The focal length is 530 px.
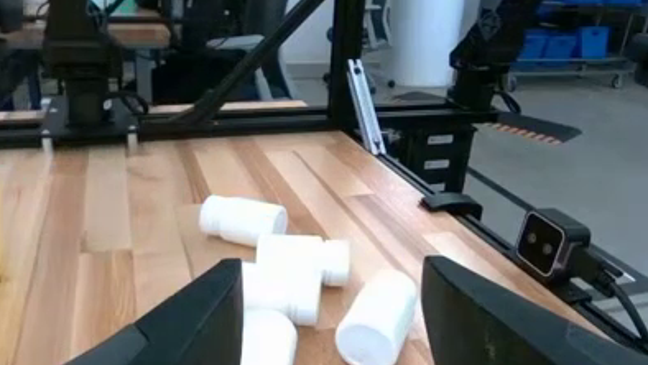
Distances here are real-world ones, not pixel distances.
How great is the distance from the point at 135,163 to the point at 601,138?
11.202 feet

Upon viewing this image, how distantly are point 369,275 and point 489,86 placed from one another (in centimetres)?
54.9

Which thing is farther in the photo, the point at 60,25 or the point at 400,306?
the point at 60,25

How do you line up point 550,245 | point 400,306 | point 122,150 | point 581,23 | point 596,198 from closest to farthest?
point 400,306, point 550,245, point 122,150, point 596,198, point 581,23

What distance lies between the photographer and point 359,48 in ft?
2.560

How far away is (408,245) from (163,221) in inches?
9.26

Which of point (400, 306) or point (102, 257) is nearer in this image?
point (400, 306)

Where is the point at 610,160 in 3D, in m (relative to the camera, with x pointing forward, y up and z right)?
(3.077, 0.123, 1.600)

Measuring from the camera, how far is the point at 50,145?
665mm

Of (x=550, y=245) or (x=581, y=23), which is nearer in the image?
(x=550, y=245)

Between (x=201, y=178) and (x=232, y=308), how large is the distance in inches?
21.23

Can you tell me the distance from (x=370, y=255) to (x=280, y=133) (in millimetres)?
351

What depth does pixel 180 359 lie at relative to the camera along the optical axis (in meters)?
0.064

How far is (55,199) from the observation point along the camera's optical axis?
0.536m

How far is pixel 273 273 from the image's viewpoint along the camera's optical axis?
0.370m

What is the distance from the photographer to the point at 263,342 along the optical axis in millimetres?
302

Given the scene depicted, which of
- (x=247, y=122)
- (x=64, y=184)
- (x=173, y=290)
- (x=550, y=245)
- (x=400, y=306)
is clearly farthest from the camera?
(x=247, y=122)

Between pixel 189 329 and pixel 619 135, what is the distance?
396.3 cm

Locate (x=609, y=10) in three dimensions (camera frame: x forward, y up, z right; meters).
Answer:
(4.177, 1.304, 2.157)

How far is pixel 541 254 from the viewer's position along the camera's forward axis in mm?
455

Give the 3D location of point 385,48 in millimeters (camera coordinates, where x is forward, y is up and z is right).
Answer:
(3785, 939, 423)

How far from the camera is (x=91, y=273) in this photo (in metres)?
0.415

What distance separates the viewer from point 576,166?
2929 mm
